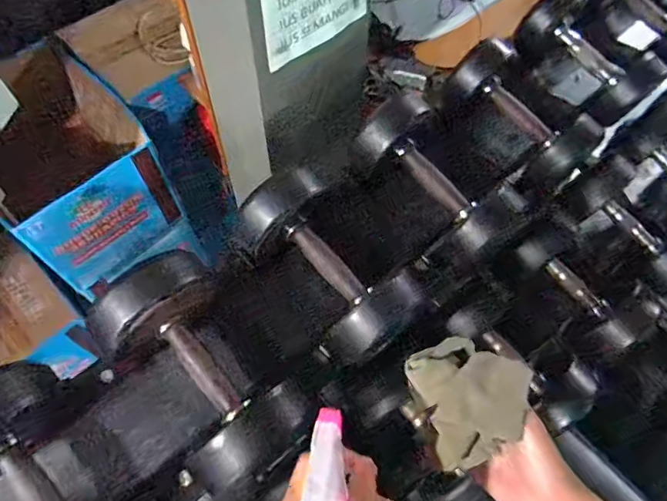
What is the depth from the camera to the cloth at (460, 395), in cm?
39.3
